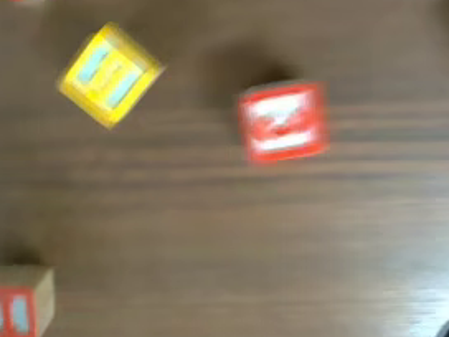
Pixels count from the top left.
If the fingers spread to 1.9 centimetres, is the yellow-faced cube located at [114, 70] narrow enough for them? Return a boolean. false
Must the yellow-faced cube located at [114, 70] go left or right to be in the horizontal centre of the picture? right
